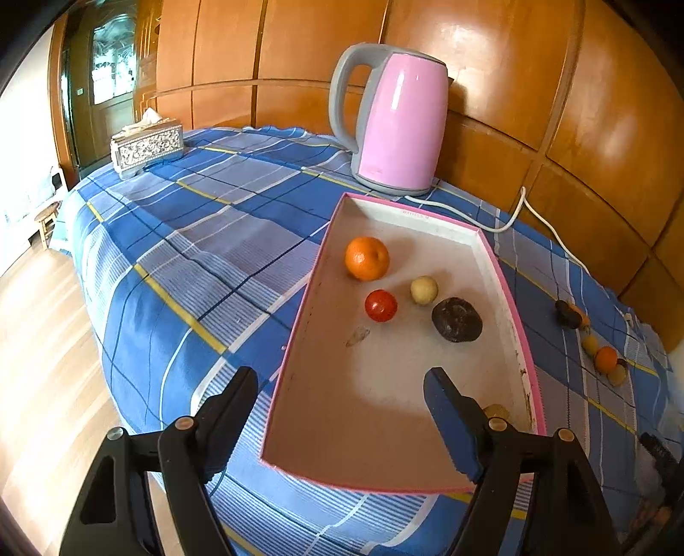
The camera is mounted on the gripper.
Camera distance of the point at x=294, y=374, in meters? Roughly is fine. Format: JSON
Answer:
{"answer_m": 0.17}
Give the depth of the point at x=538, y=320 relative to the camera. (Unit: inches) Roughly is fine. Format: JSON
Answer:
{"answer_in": 10}
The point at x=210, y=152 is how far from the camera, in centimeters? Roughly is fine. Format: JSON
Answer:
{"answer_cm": 48}
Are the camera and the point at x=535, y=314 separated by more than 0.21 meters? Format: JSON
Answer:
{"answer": true}
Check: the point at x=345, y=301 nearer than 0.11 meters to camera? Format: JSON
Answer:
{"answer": false}
